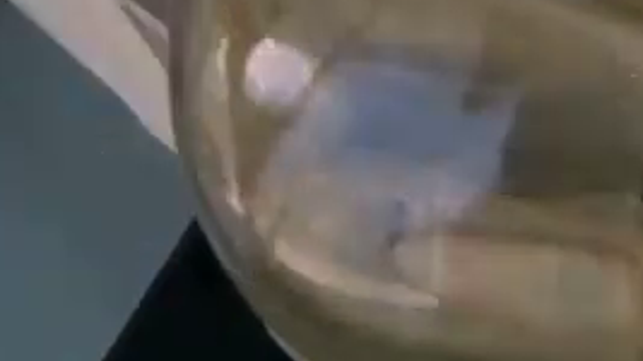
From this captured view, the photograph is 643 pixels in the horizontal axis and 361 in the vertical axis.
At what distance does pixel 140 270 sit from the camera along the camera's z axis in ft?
4.99

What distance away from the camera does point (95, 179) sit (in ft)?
5.57

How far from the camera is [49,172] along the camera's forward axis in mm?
1751

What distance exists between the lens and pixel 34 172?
1.76 m

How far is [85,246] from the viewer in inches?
63.13

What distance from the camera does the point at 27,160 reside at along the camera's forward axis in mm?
1789

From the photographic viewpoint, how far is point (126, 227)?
1.60 metres

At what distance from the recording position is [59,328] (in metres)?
1.51

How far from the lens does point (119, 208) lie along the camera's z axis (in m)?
1.64
